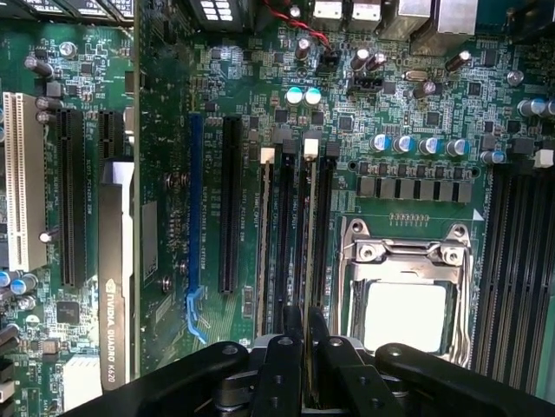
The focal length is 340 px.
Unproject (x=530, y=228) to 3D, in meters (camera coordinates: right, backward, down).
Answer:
(0.137, -0.183, 0.008)

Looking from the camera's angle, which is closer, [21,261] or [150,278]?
[150,278]

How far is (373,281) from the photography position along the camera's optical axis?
18.0 centimetres

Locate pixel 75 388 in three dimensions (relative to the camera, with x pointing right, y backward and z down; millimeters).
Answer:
(-107, -179, 93)

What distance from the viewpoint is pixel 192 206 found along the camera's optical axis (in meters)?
0.176

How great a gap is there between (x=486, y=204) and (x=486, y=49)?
80 mm

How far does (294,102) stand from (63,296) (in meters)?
0.160

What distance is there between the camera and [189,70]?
0.512 feet

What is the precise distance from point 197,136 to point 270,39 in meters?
0.062

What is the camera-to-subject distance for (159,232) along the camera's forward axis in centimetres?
12.8

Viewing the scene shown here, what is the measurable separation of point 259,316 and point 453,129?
0.143m

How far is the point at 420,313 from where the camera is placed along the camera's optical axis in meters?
0.182

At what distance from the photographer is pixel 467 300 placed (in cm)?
18.6

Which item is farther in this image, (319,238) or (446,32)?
(319,238)

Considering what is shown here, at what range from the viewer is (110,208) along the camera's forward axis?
11.0cm

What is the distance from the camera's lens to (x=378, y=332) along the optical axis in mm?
183

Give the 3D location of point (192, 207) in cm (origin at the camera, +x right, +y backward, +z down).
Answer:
(-4.4, -17.6, -0.3)

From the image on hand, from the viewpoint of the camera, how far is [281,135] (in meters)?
0.176

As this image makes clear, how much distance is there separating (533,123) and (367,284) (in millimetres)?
123

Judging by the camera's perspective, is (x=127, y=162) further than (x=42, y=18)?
No

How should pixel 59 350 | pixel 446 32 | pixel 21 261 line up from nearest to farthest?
pixel 446 32, pixel 21 261, pixel 59 350

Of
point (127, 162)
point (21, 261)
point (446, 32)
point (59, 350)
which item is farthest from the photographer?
point (59, 350)

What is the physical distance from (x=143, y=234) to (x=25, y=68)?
0.415ft
